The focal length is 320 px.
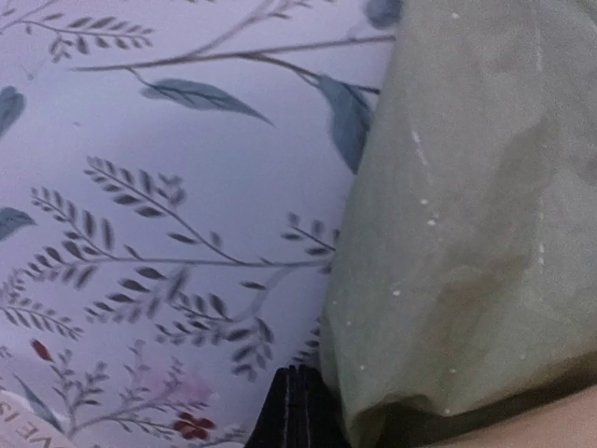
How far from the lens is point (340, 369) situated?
0.083 metres

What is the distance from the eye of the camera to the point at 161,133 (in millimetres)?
87

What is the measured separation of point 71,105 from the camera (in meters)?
0.083

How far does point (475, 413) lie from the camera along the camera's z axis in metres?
0.084

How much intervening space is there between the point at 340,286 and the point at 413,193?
34 millimetres

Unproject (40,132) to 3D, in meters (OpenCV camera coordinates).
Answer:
(-0.088, -0.030, 0.082)

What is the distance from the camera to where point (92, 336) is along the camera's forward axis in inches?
3.46

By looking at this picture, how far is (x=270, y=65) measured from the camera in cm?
9.0

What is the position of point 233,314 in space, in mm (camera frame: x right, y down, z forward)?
(-19, 29, 93)

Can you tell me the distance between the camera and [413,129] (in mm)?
87

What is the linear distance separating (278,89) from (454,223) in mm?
66

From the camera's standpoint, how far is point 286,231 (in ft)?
0.305

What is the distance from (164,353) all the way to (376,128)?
0.098m

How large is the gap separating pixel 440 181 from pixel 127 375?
0.119 meters

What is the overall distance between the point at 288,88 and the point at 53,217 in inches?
3.45

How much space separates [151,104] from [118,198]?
31 mm

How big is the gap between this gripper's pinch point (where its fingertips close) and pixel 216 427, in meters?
0.036

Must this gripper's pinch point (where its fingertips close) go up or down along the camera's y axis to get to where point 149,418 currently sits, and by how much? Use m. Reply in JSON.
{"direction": "down", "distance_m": 0.020}

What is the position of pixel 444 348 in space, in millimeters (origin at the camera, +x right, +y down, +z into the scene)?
(46, 40, 85)

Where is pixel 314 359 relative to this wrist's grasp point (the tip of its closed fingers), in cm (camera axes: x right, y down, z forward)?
(0.6, -0.7, 0.2)

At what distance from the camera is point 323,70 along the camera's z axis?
9.1 centimetres

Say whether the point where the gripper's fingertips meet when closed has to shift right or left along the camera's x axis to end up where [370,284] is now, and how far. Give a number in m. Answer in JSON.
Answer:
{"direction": "right", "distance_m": 0.021}
